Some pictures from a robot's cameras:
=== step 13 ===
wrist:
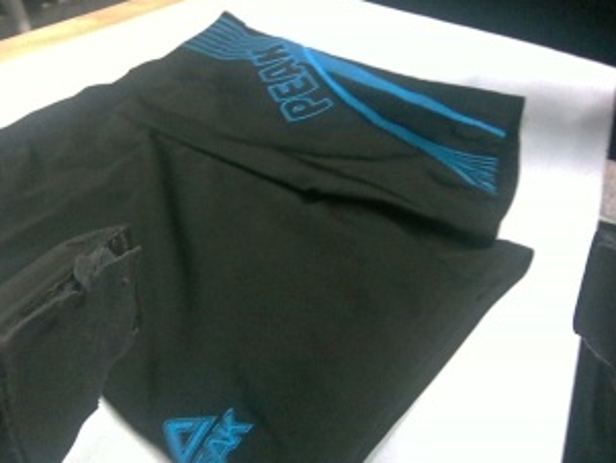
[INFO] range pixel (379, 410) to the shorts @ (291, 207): 13.1 cm
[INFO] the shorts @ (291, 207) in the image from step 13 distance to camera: 27.7 cm
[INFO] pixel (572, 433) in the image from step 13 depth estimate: 19.6 cm
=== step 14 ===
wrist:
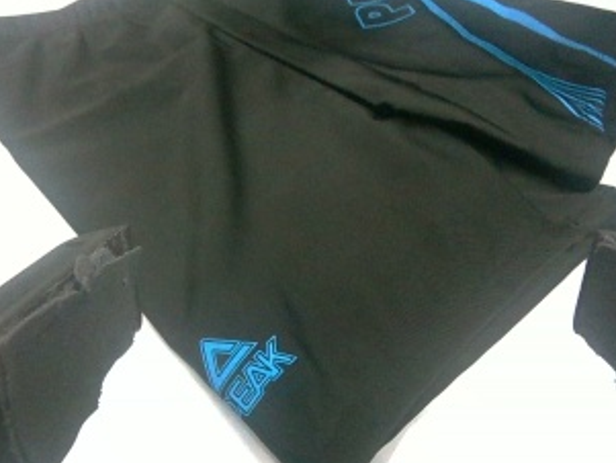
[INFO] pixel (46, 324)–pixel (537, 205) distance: 21.5 cm
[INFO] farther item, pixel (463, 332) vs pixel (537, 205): Pixel (537, 205)
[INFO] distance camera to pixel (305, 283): 18.1 cm
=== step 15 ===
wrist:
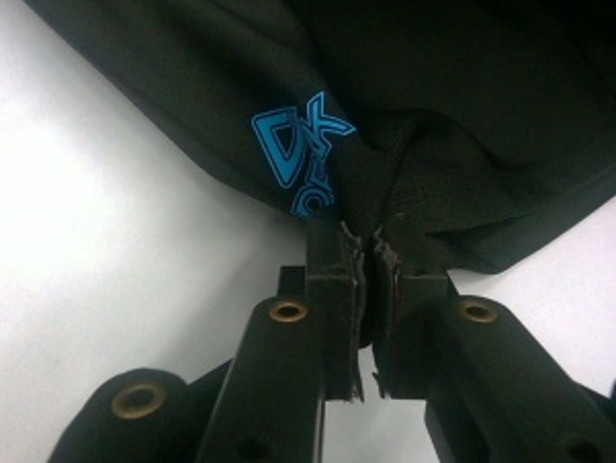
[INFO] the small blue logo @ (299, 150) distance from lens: 12.5 cm
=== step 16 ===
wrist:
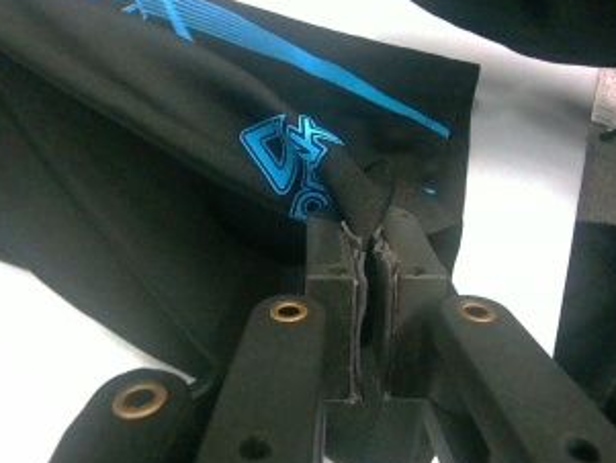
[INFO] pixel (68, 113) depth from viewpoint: 22.2 cm
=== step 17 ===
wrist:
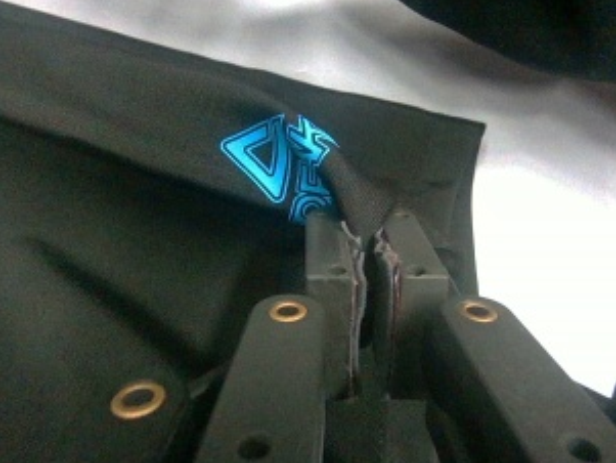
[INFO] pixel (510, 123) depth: 17.1 cm
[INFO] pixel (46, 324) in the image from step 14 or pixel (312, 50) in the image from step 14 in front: Pixel (46, 324) in the image from step 14
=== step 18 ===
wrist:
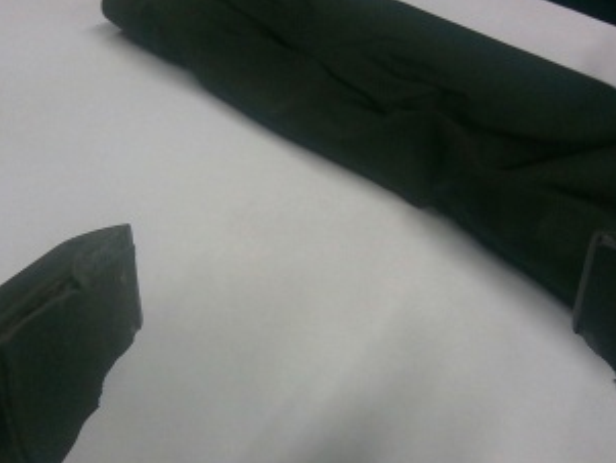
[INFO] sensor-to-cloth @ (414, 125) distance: 22.3 cm
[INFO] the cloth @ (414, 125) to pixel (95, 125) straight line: 15.9 cm
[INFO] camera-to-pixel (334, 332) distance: 16.6 cm
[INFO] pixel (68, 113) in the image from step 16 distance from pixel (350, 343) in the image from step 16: 20.4 cm
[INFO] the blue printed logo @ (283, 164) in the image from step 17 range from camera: 13.5 cm
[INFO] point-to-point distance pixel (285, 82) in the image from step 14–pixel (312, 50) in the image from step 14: 3.8 cm
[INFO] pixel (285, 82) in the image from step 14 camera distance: 25.8 cm
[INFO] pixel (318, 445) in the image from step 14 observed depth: 14.5 cm
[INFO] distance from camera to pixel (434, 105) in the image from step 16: 26.3 cm
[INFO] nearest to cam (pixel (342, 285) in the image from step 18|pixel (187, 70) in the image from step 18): Pixel (342, 285) in the image from step 18
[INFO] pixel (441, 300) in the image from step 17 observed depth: 7.9 cm
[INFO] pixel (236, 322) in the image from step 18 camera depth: 16.3 cm
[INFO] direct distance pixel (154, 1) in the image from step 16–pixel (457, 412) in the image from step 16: 30.9 cm
